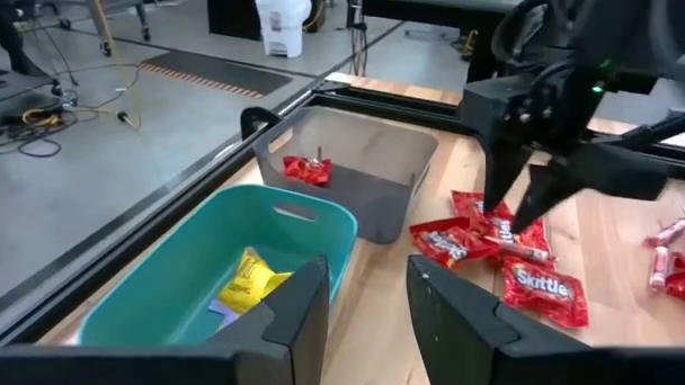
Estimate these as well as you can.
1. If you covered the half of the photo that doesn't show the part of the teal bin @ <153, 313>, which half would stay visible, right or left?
left
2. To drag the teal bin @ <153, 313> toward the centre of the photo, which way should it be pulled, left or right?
right
